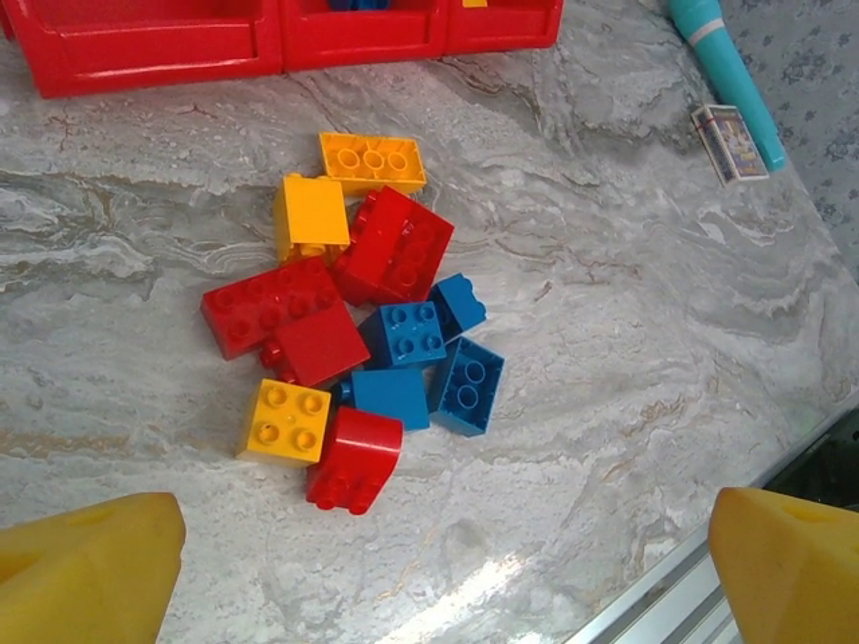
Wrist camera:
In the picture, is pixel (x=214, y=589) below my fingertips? Yes
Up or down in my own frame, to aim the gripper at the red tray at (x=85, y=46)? Up
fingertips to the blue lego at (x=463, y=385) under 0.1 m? No
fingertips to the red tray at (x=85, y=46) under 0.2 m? No
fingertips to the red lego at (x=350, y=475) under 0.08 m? No
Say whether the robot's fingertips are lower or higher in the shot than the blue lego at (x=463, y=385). Lower
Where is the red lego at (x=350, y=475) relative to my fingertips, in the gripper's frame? Left by 0.042 m, down by 0.096 m and forward by 0.118 m
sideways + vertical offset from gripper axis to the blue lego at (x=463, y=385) Right by 0.012 m and down by 0.090 m
